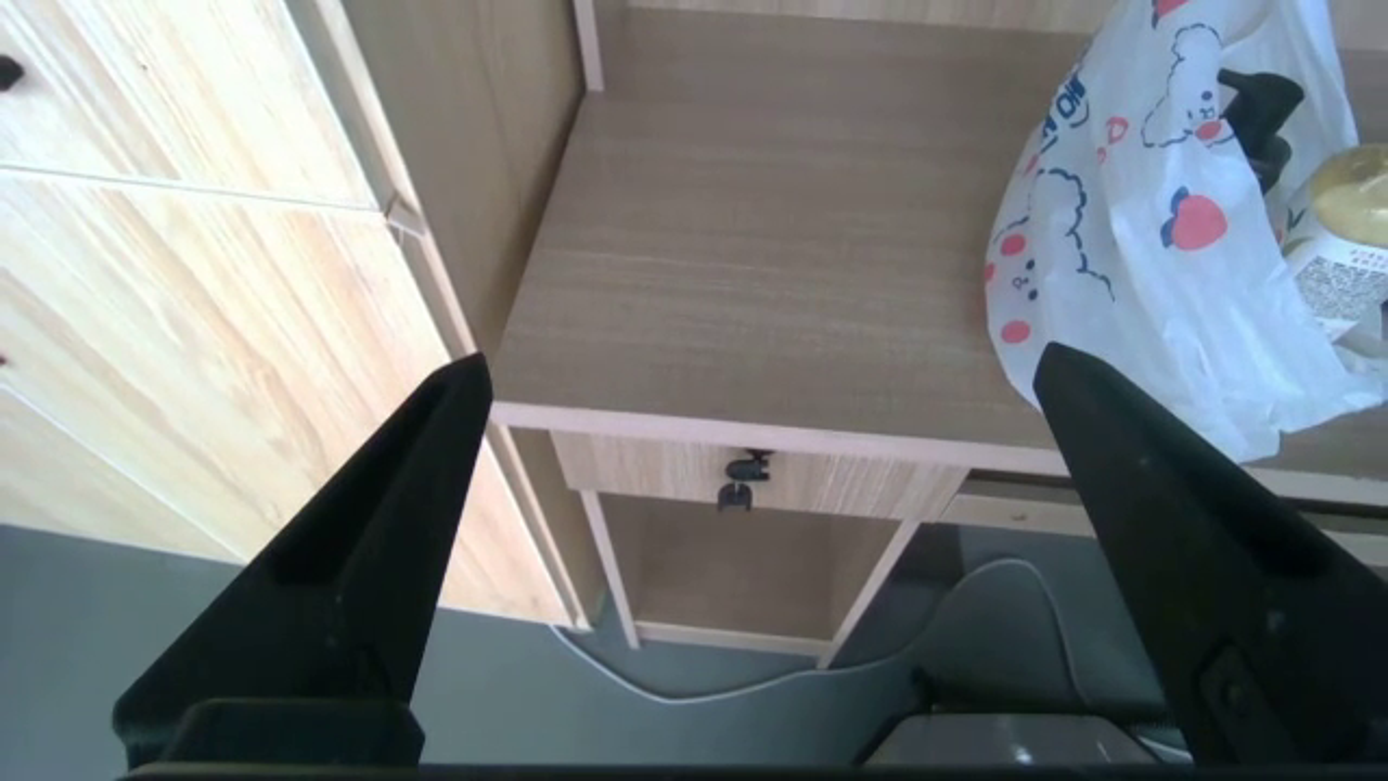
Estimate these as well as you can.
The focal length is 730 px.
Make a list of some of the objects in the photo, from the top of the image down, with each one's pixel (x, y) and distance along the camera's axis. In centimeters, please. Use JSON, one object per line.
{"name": "white plastic bag", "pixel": [1133, 231], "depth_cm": 36.7}
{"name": "light wooden cabinet", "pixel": [235, 237], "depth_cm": 42.1}
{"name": "light wooden cabinet", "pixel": [747, 319], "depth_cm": 48.9}

